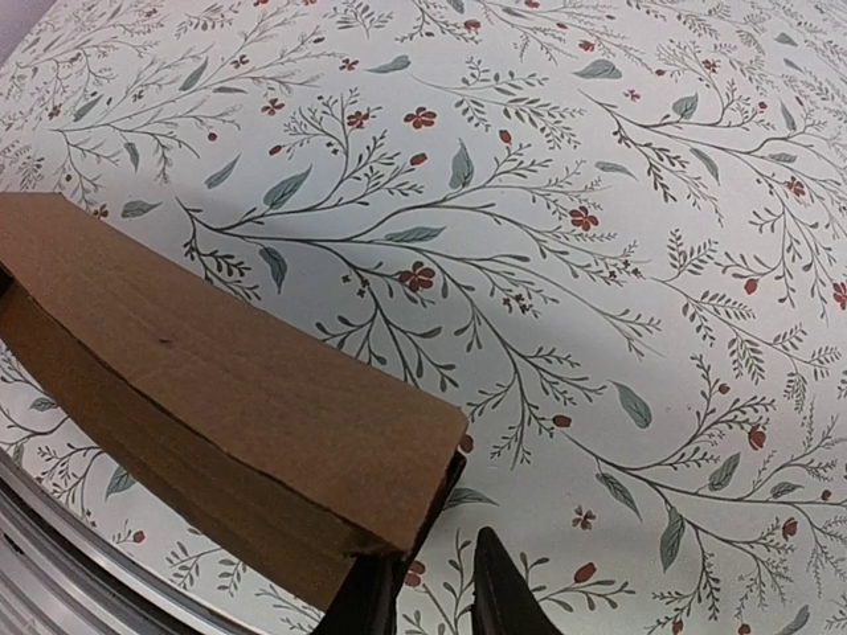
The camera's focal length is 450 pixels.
- What planar move lines the claw up with the cardboard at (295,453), no forward motion?
- left: 0.025 metres, up: 0.032 metres
- Looking at this photo, what's the depth of the cardboard?
- about 0.077 metres
